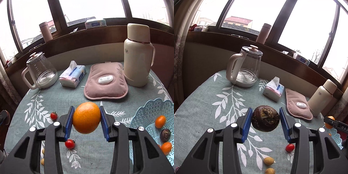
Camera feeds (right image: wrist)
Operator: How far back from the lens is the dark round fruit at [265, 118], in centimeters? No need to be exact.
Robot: Around 10 cm.
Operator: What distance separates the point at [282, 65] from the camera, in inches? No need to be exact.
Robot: Around 23 in.
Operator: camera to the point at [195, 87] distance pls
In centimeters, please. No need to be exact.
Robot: Around 68 cm.
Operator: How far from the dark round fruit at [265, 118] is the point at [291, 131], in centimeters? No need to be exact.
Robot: Around 4 cm.
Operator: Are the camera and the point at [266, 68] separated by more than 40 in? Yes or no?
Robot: No.
